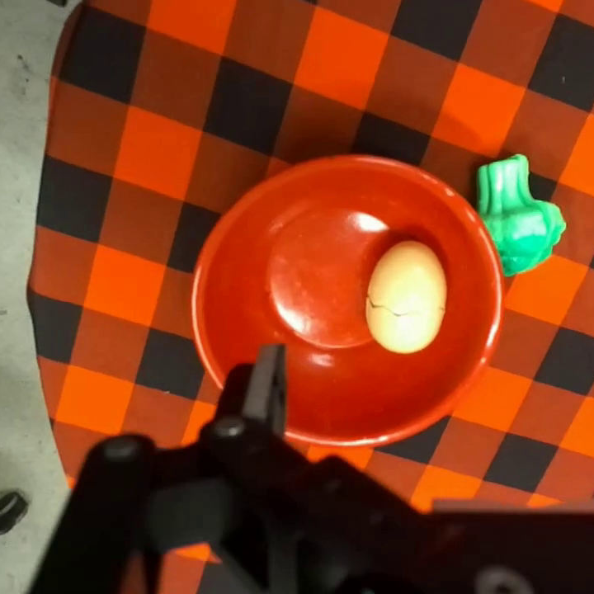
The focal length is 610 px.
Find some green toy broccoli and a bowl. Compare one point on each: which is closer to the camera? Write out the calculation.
Green toy broccoli: pixel (516, 218), depth ≈ 31.3 cm
Bowl: pixel (318, 272), depth ≈ 36.6 cm
Depths: 31.3 < 36.6
Closer to the camera: green toy broccoli
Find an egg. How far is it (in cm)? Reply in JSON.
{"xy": [406, 298], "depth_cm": 32.9}
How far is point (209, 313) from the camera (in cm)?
32.7
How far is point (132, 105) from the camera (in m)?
0.329
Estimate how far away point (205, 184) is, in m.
0.346
